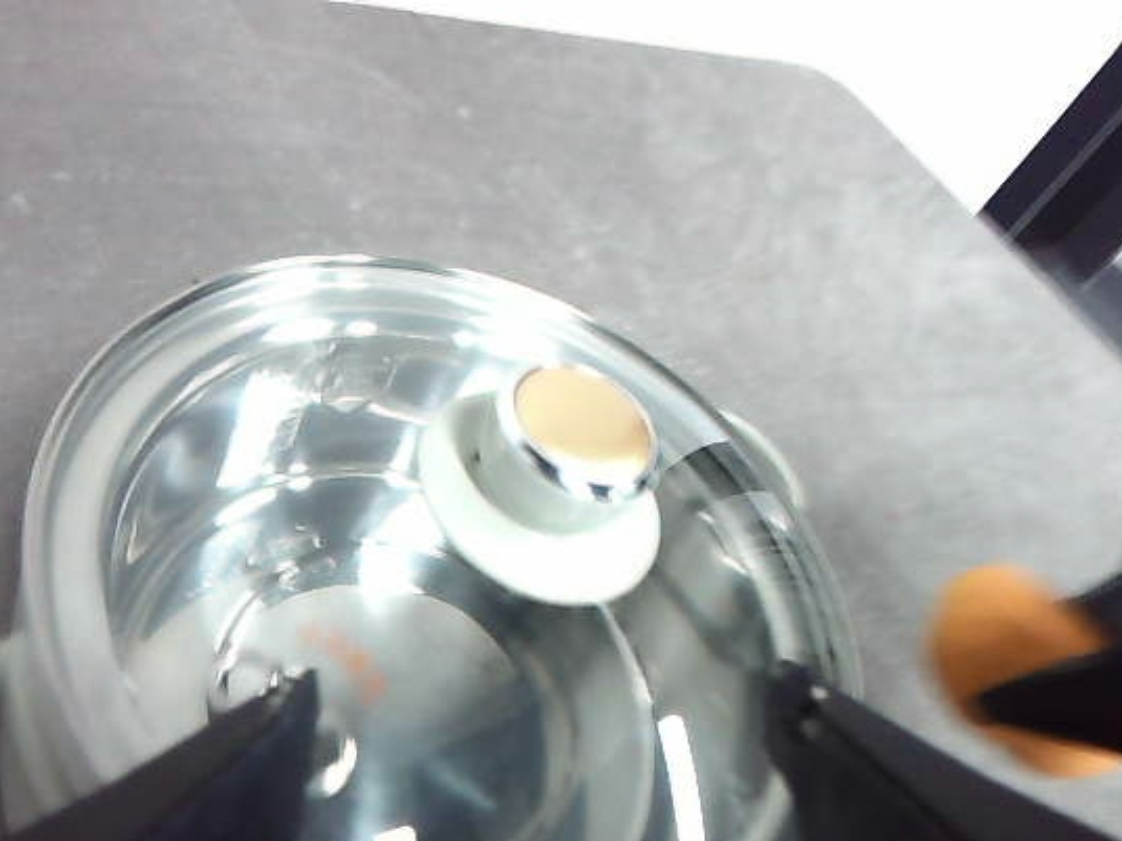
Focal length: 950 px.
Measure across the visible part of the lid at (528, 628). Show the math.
Real size ~ 23.8 cm
Endpoints: (36, 632), (842, 626)
Apparent size = sqrt((842 - 36)**2 + (632 - 626)**2) = 806 px
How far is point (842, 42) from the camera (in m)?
1.04
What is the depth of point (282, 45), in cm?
65.5
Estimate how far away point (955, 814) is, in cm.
8.8
